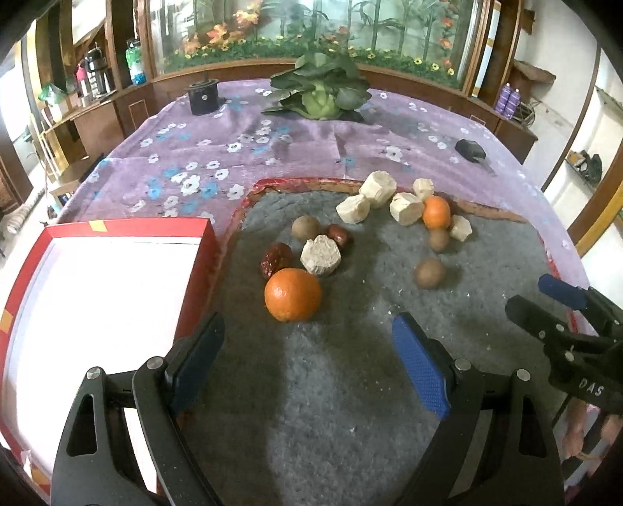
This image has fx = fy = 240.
**Question:** For moving the leafy green plant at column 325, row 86 to the brown fruit at column 429, row 274, state the direction in the image: up or down.
**Answer:** down

**Question:** Looking at this image, is the orange at column 293, row 294 too wide for a gripper whose fingers open to 0.5 inches?
**Answer:** yes

**Question:** Horizontally in the photo, is the path from the purple flowered cloth at column 185, row 164 to the brown fruit at column 429, row 274 to the right or to the left?
**Answer:** right

**Question:** quick depth q: does the purple flowered cloth at column 185, row 164 need to go farther from the cam or closer to the cam to get to the brown fruit at column 429, row 274?
**Answer:** closer

**Question:** Is the purple flowered cloth at column 185, row 164 positioned on the right or on the left of the orange at column 293, row 294, as seen in the image?
**Answer:** left

**Question:** From the purple flowered cloth at column 185, row 164, in which camera directions and by how much does the leafy green plant at column 325, row 86 lie? Left/right, up/down, forward/back please. I need it in inches.
**Answer:** right 7.2 inches, up 5.4 inches, forward 1.4 inches

